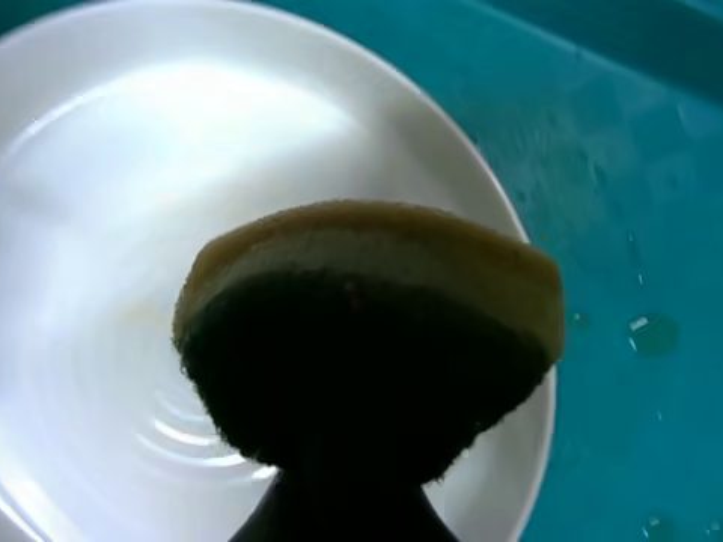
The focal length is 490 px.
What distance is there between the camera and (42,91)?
13.2 cm

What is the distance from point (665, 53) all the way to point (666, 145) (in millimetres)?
23

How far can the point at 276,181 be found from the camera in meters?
0.13

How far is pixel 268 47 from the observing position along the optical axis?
0.13 metres

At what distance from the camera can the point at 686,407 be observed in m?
0.14

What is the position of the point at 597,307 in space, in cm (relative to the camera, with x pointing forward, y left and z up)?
(13.6, -6.4, -1.0)

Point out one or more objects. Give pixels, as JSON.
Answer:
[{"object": "sponge", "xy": [371, 286]}]

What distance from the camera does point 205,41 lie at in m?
0.13

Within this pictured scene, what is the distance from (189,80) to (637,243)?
0.427ft

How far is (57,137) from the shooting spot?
0.447 feet

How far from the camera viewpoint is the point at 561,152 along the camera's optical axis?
13.2 centimetres

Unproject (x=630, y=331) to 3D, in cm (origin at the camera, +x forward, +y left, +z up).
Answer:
(13.6, -7.4, -1.7)

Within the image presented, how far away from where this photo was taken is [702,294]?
0.13m

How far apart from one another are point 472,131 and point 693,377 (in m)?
0.09

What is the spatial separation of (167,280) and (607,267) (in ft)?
0.40
